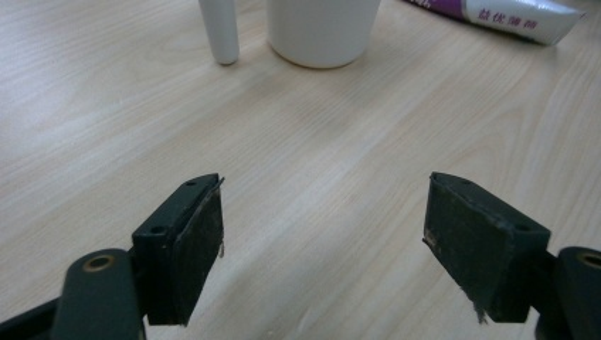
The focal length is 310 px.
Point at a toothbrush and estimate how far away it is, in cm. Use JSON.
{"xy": [220, 31], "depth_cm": 17.6}
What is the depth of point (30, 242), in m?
0.127
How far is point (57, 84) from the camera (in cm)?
18.1
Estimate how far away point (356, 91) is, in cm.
19.4
